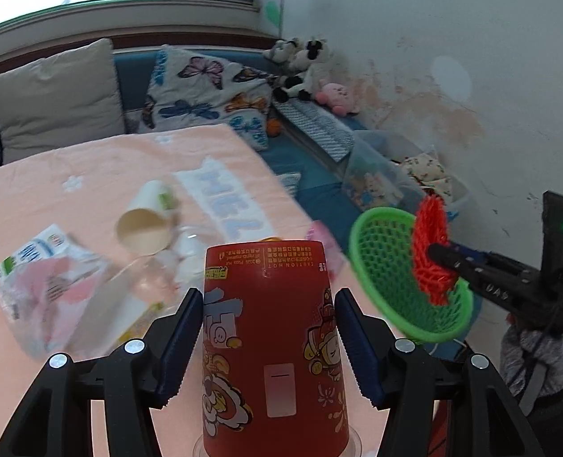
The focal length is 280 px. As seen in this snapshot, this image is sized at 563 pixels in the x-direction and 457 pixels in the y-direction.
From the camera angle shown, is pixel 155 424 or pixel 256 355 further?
pixel 155 424

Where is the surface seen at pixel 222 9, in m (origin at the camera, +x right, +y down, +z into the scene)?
(-0.395, -1.562, 1.459)

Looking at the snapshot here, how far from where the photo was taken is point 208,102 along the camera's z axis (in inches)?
42.54

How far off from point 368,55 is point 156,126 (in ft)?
3.324

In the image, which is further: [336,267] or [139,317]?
[336,267]

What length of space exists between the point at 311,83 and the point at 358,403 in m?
1.293

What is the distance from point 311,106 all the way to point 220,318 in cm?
127.4

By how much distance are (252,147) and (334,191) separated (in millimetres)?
392

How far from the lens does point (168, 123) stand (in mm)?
1023

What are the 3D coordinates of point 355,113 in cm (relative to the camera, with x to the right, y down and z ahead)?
(36.7, -55.7, 122.7)

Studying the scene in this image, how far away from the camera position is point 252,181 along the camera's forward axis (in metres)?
0.472

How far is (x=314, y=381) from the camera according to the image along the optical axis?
89 mm

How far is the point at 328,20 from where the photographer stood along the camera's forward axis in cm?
114.9

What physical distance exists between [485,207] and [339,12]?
1162mm

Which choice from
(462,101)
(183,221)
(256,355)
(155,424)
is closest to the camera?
(256,355)

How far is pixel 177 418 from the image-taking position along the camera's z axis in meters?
0.195

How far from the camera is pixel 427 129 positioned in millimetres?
949

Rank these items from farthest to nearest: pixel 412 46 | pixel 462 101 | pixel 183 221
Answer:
1. pixel 412 46
2. pixel 462 101
3. pixel 183 221

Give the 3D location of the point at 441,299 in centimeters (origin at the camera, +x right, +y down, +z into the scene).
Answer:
(16.3, 7.3, 23.8)

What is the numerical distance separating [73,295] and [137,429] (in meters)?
0.220

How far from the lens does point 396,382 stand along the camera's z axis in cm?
6.3

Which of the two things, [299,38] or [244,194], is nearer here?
[244,194]

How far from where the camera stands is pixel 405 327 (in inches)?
12.68
